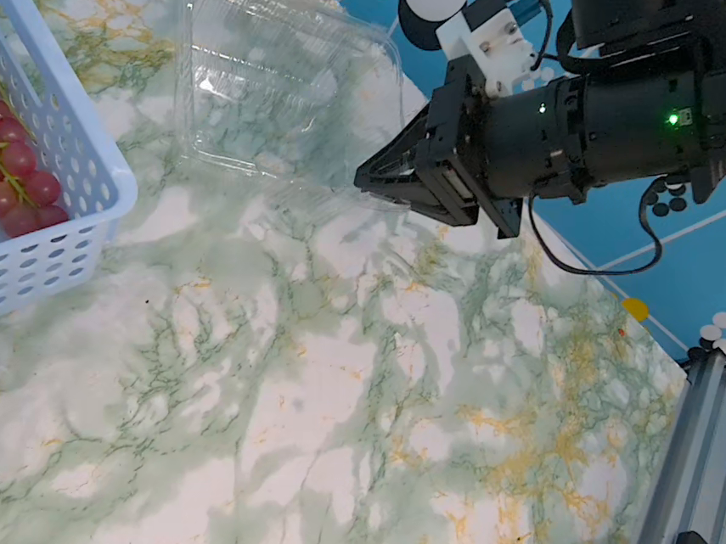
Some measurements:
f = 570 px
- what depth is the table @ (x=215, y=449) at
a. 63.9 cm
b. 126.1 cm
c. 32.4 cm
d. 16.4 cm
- c
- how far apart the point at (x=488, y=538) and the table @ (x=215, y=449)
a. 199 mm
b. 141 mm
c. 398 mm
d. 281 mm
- a
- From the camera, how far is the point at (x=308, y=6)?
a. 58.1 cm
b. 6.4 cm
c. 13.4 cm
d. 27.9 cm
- a
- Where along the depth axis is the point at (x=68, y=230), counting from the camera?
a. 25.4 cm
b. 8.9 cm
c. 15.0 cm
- a
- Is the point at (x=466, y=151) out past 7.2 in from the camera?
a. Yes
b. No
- a
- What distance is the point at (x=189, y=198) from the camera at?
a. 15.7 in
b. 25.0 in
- a
